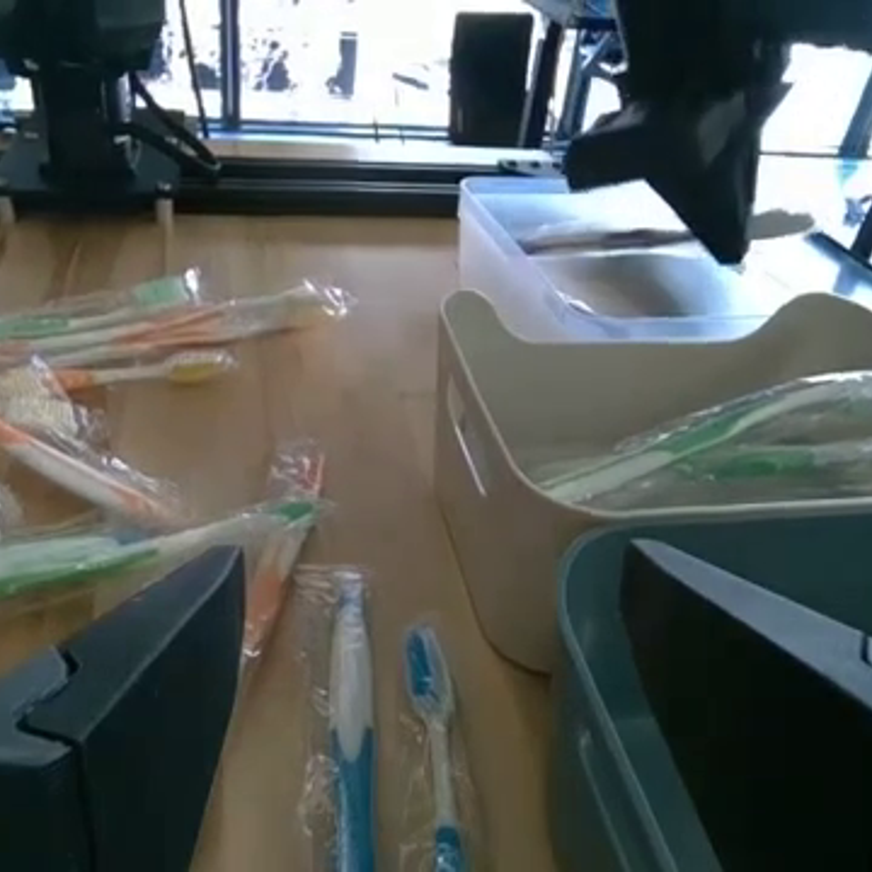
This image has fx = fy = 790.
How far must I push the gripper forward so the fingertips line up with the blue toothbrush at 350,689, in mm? Estimated 109 millimeters.
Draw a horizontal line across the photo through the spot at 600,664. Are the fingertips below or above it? The fingertips appear above the spot at 600,664 in the photo.
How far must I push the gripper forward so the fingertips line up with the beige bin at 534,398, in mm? Estimated 238 millimeters.
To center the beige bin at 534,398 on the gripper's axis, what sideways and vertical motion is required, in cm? In gripper coordinates, pointing the fingers straight at the beige bin at 534,398 calls for a shift of 6.0 centimeters to the right and 5.2 centimeters down.
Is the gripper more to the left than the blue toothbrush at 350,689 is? no
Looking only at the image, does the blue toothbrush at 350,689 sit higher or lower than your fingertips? The blue toothbrush at 350,689 is lower in the image.
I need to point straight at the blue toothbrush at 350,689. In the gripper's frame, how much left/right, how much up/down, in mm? You'd move 18 millimeters to the left and 107 millimeters down.
